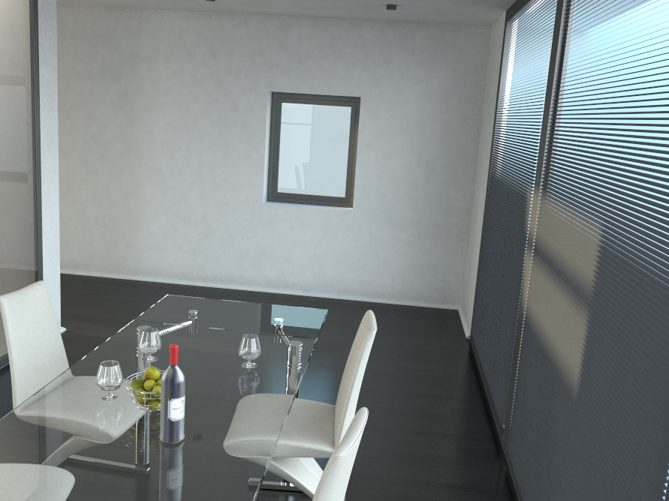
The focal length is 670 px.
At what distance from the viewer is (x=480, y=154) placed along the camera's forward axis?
6.12 metres

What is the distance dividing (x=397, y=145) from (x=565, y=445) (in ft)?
13.8

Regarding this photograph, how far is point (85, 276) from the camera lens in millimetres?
6902

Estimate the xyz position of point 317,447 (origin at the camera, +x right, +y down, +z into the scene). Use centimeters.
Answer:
(-7, 81, 276)

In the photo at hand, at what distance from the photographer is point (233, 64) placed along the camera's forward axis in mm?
6386

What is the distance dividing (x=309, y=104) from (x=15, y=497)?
5276mm

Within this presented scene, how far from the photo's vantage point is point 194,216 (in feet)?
22.1

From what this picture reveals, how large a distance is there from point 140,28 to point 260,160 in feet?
5.65

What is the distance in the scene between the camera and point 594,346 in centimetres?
232

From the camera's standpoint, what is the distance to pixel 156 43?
253 inches

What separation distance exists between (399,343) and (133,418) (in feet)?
11.2

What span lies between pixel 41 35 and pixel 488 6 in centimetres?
327

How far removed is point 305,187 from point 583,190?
14.3 feet

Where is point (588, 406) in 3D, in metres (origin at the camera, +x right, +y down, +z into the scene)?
(0.89, 0.55, 2.36)

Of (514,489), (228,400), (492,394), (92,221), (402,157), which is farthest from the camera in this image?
(92,221)

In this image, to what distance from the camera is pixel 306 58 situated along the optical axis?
6.31m

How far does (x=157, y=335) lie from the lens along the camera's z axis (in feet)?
9.26

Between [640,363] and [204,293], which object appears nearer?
[640,363]

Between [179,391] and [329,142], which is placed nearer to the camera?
[179,391]

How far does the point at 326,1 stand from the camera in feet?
17.5

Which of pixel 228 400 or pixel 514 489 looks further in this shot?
pixel 514 489

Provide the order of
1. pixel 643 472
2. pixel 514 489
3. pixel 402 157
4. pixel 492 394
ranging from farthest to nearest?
pixel 402 157, pixel 492 394, pixel 514 489, pixel 643 472

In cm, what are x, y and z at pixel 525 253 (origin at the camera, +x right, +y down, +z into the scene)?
(106, 1, 371)
